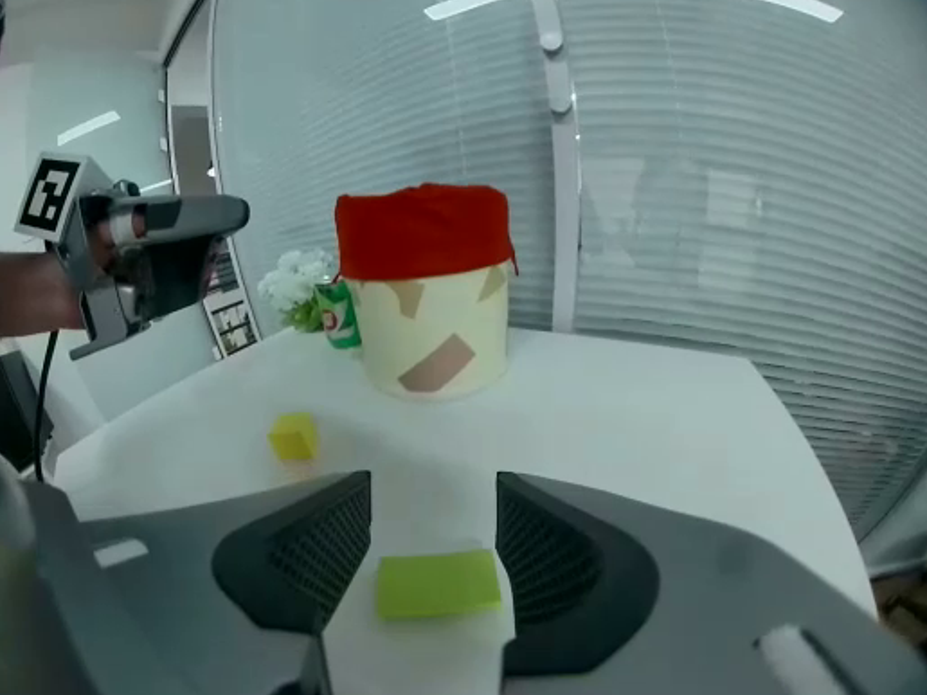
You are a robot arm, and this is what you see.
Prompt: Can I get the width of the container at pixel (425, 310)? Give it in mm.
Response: ~150 mm

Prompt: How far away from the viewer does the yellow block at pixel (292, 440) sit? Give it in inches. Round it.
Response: ~8 in

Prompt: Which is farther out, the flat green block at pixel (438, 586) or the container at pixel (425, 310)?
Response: The container

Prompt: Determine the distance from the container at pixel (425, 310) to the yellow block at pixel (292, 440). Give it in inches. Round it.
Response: ~6 in

